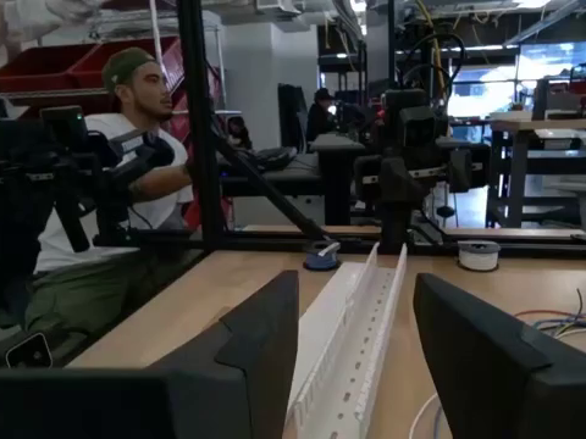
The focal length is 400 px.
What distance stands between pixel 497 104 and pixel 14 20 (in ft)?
15.632

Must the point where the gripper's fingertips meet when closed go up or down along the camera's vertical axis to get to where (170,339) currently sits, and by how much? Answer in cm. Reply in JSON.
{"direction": "down", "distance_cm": 12.8}

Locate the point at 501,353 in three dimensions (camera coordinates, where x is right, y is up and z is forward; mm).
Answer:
(34, -22, 62)

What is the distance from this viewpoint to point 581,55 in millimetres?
4455

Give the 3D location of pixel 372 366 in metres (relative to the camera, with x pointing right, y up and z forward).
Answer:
(0.078, -0.143, 0.382)

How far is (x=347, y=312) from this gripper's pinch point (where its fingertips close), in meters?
0.410

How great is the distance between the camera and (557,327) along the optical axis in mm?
451

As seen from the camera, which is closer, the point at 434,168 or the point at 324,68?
the point at 434,168

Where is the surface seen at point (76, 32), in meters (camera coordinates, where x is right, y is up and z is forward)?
(-1.354, 1.175, 2.559)

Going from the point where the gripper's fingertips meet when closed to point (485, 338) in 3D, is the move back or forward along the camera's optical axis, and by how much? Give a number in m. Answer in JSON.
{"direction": "back", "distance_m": 0.041}

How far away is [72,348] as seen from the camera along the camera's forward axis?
0.477m

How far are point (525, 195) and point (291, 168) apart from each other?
1.966m

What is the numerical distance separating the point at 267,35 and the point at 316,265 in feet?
15.773

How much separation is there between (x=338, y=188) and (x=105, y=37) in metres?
2.218

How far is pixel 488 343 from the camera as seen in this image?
0.215ft

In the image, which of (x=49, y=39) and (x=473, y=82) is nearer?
(x=49, y=39)

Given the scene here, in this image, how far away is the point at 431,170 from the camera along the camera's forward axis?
546 millimetres

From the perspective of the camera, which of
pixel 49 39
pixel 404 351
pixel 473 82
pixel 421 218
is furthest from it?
pixel 473 82

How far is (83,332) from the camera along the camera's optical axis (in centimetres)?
51.4

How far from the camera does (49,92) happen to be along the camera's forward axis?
92.83 inches

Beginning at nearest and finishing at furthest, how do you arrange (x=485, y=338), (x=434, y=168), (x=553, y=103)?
(x=485, y=338), (x=434, y=168), (x=553, y=103)

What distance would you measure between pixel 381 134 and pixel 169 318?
413mm

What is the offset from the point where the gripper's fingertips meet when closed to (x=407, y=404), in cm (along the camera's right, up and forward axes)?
(8.7, -15.0, 24.7)

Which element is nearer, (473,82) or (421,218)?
(421,218)

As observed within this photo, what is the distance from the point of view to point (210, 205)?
0.787m

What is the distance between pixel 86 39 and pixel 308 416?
9.478 feet

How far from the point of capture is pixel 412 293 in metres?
0.567
